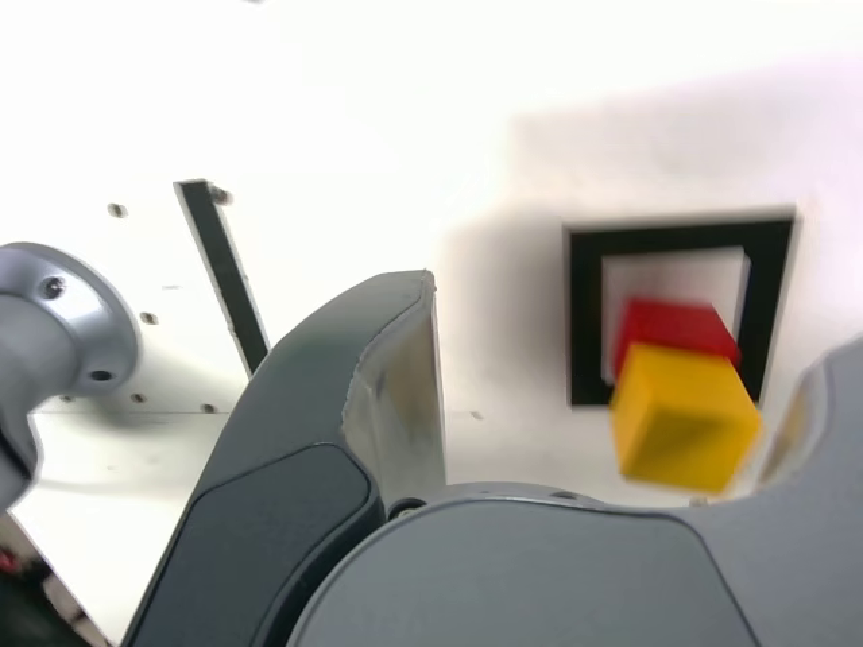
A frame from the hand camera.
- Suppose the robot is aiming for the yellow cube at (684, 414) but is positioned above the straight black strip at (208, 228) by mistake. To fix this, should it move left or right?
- Right.
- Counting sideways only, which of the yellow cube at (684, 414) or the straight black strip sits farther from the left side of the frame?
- The yellow cube.
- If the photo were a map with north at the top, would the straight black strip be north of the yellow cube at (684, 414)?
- Yes.
